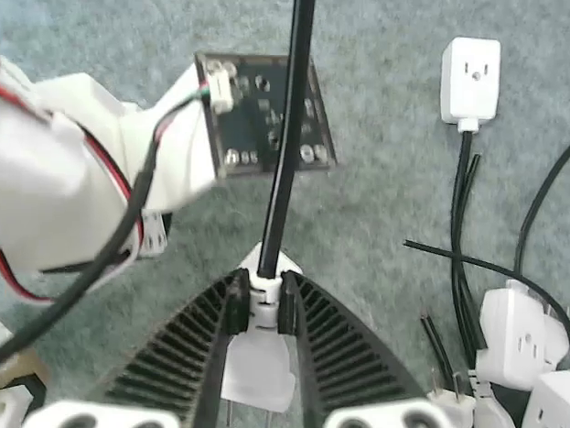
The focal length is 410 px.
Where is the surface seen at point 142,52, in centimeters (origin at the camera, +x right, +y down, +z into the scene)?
(-9.1, -10.3, 26.8)

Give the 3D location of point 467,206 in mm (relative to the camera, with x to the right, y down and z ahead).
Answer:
(113, -5, 255)

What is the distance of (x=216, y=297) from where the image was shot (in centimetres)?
11.4

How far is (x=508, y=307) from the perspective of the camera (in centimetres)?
22.1

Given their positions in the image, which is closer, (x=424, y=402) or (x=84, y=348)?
(x=424, y=402)

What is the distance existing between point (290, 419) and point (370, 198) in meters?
0.134

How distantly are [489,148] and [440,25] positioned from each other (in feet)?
0.302

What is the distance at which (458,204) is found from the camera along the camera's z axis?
25.3 cm

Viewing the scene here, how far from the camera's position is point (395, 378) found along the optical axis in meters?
0.085

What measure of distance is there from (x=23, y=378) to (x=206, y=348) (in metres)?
0.161

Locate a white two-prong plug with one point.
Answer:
(258, 367)

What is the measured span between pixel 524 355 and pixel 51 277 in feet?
0.851

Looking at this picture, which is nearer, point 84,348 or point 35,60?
point 84,348

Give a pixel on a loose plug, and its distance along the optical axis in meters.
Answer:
[458,409], 0.211 meters

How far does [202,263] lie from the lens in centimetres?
24.2

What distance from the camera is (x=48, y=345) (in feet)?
0.750

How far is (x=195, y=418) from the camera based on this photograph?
0.251 ft

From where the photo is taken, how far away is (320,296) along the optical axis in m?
0.116
